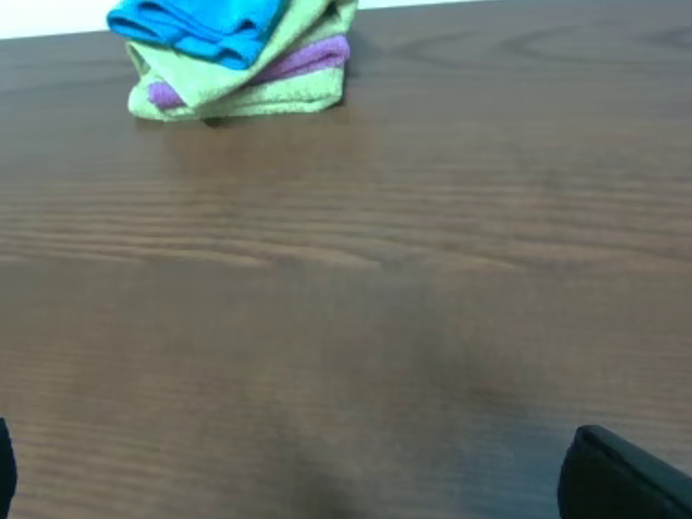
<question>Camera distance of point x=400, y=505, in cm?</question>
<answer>23.4 centimeters, roughly.</answer>
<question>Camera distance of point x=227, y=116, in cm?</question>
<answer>45.3 centimeters, roughly.</answer>
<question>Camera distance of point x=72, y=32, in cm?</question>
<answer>63.6 centimeters, roughly.</answer>
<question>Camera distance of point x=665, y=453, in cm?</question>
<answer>24.3 centimeters, roughly.</answer>
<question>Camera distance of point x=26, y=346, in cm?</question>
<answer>30.3 centimeters, roughly.</answer>
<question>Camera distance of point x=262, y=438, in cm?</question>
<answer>25.7 centimeters, roughly.</answer>
